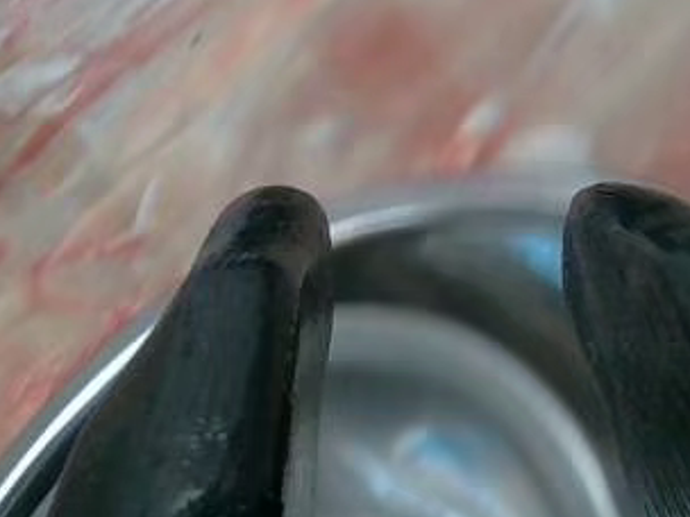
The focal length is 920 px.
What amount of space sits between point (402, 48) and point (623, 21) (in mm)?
82

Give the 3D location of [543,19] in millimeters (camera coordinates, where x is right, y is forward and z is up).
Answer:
(60, 267, 72)

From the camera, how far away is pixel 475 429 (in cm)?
16.1

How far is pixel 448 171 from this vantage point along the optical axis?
0.247 m

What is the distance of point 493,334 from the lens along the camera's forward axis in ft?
0.530

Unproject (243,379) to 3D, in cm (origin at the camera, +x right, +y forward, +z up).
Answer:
(-0.7, 6.6, -0.8)

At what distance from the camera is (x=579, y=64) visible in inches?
9.64

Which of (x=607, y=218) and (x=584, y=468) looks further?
(x=584, y=468)

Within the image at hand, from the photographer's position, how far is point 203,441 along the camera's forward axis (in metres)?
0.062

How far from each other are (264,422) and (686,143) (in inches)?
6.65

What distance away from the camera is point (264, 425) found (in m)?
0.063

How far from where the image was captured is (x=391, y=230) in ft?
0.562

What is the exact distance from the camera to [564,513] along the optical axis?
151mm

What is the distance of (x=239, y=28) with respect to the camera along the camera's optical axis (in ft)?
1.314

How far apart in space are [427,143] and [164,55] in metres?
0.213

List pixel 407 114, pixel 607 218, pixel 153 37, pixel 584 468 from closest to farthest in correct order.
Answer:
1. pixel 607 218
2. pixel 584 468
3. pixel 407 114
4. pixel 153 37

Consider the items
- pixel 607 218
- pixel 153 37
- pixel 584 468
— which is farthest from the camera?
pixel 153 37

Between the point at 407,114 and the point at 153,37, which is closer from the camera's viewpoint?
the point at 407,114

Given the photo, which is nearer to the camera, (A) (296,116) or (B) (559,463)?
(B) (559,463)

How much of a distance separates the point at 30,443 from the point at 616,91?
0.162 meters

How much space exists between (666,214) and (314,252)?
0.033 meters

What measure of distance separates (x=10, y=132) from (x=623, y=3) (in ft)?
1.156

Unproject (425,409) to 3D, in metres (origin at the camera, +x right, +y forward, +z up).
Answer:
(0.014, 0.167, -0.026)
